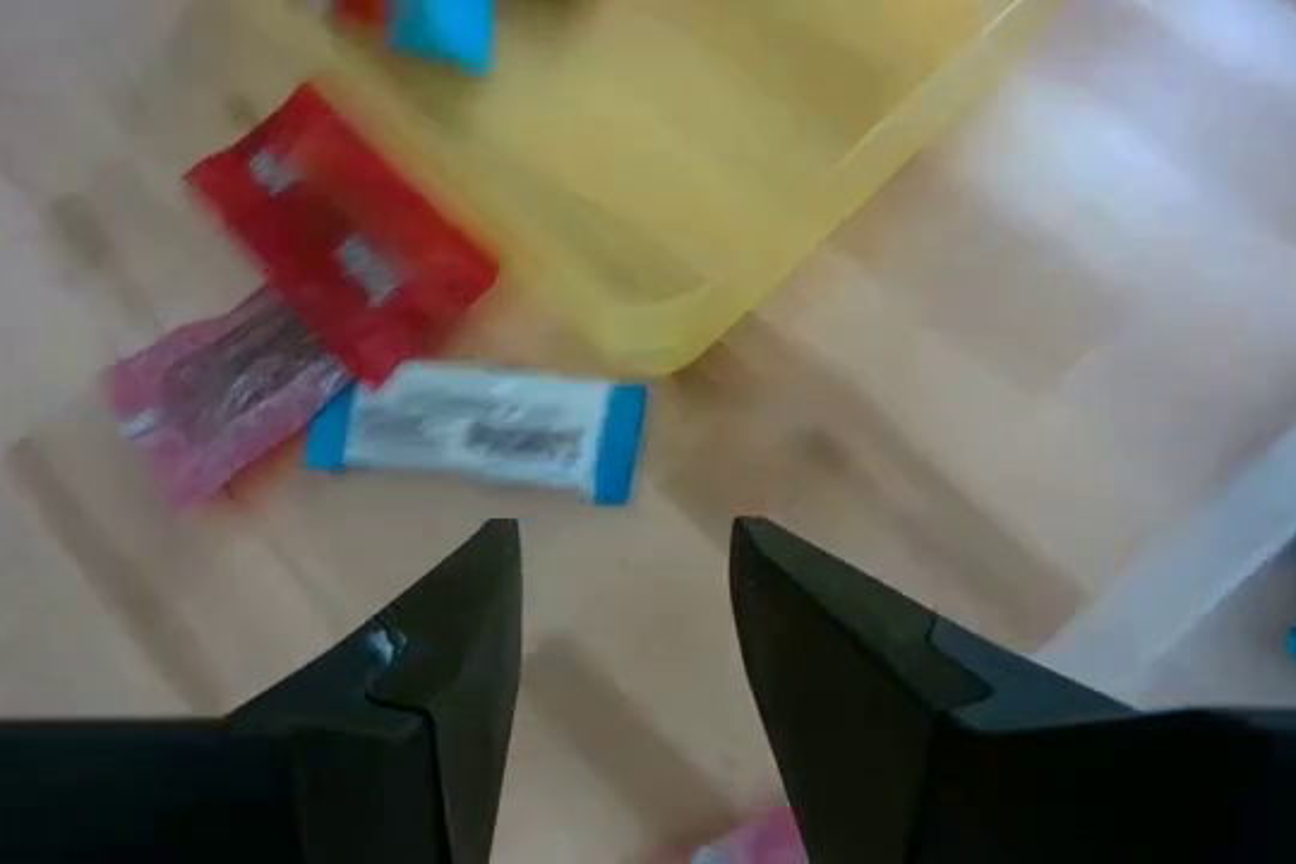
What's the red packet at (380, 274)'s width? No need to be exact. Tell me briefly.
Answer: Maybe 52 millimeters.
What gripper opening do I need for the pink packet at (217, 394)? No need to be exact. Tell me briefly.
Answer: Probably around 56 millimeters.
